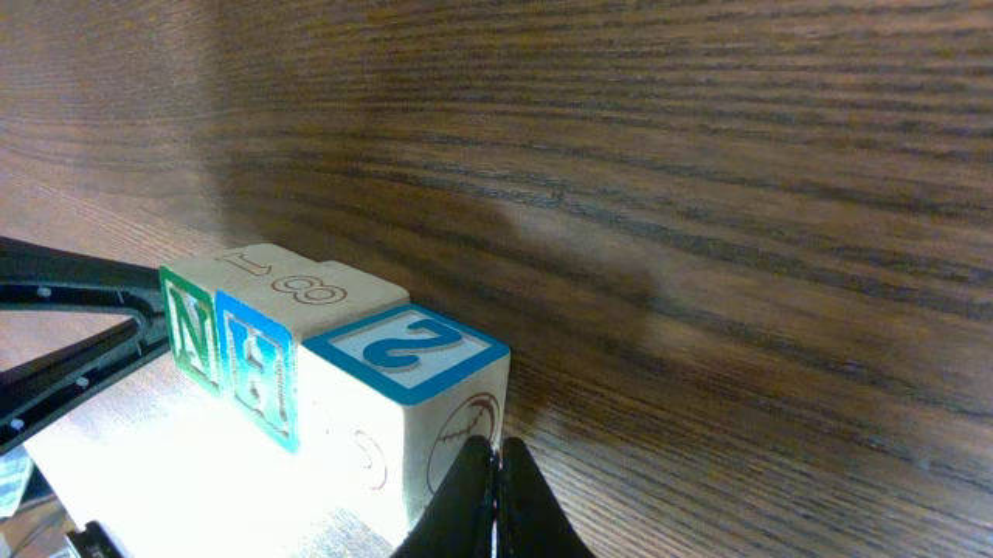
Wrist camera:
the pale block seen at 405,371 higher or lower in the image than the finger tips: higher
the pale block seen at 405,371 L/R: left
